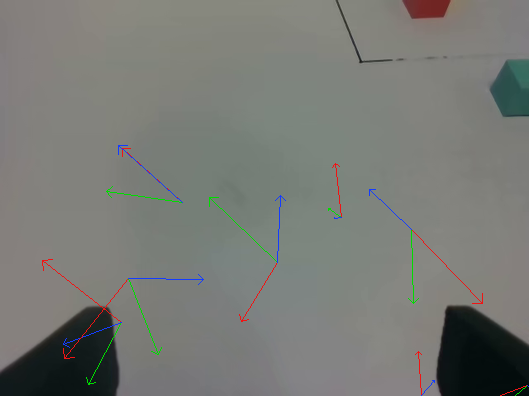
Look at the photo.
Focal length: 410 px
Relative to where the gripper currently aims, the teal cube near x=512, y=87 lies twenty-six centimetres right and two centimetres up.
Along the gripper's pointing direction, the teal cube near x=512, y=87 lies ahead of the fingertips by thirty-four centimetres.
